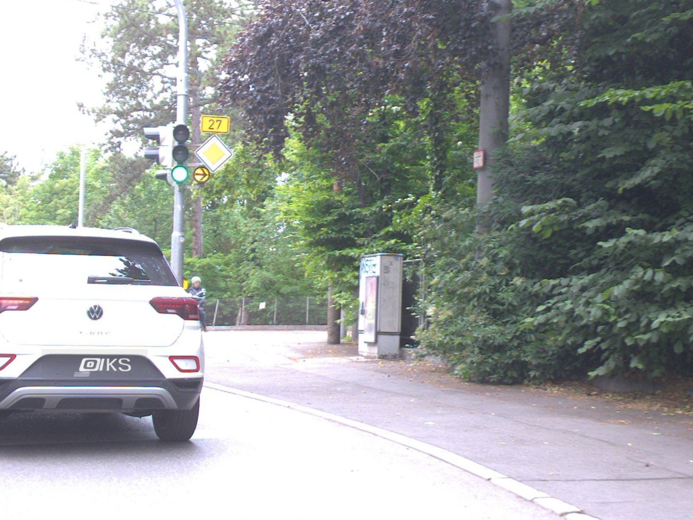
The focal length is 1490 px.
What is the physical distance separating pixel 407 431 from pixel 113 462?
273cm

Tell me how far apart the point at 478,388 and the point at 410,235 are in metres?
5.89

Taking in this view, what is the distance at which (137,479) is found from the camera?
9.37 meters

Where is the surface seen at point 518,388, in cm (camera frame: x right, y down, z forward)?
(179, 132, 1544)

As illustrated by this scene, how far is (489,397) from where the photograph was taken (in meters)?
14.7

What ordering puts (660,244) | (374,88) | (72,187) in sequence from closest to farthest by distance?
1. (660,244)
2. (374,88)
3. (72,187)

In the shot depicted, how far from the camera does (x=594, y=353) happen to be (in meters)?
14.1

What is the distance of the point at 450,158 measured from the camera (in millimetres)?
19176

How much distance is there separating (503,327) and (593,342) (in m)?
1.48

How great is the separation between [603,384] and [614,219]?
181 centimetres

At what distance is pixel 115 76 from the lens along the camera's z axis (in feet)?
187

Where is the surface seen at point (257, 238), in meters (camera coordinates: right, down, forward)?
(-3.53, -0.84, 58.95)

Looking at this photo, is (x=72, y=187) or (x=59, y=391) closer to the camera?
(x=59, y=391)

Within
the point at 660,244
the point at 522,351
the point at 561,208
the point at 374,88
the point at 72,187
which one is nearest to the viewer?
the point at 660,244

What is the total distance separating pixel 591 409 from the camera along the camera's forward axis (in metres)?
13.6

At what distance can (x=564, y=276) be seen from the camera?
1551 cm

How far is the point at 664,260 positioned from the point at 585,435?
2.18 m

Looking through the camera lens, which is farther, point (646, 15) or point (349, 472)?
point (646, 15)

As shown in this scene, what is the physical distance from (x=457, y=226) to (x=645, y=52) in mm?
4030

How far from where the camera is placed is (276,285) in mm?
56091

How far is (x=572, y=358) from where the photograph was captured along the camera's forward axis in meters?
14.9

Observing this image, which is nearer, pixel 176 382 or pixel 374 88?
pixel 176 382

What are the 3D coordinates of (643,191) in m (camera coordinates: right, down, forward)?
(2.61, -0.60, 13.11)
